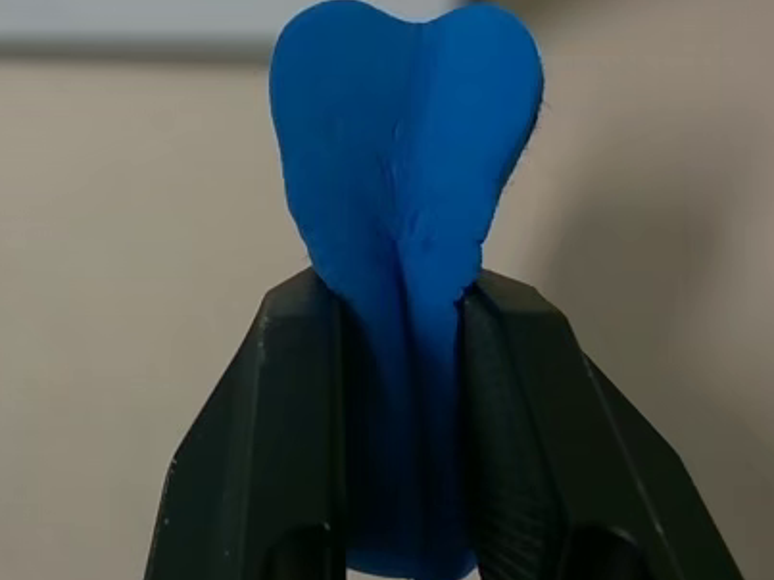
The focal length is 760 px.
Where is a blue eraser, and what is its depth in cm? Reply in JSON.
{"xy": [402, 121], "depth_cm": 9.3}
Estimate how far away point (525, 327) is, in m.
0.074
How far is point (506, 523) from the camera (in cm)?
6.8
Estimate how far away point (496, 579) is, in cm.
7.0
